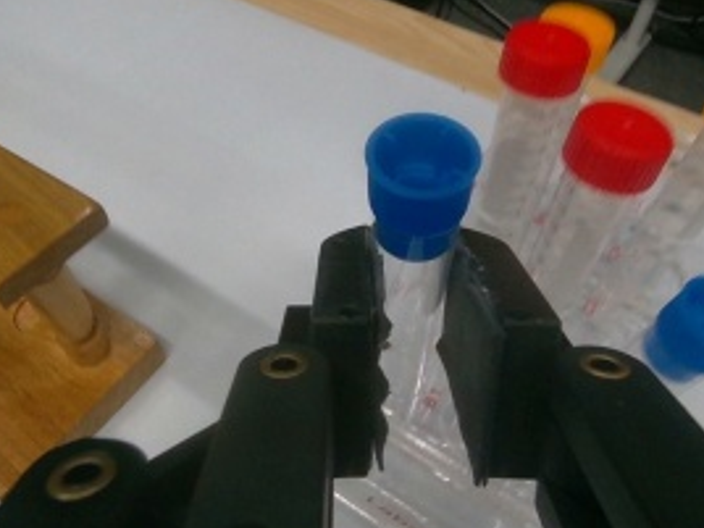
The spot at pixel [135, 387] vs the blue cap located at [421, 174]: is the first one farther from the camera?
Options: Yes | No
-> Yes
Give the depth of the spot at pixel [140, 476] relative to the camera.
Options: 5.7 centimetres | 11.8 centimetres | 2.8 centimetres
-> 5.7 centimetres
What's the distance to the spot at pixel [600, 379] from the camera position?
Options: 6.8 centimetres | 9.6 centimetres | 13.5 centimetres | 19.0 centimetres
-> 6.8 centimetres
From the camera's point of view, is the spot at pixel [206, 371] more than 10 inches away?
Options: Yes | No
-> No
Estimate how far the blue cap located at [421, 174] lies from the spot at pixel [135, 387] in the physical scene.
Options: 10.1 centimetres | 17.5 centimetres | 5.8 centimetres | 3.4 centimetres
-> 17.5 centimetres
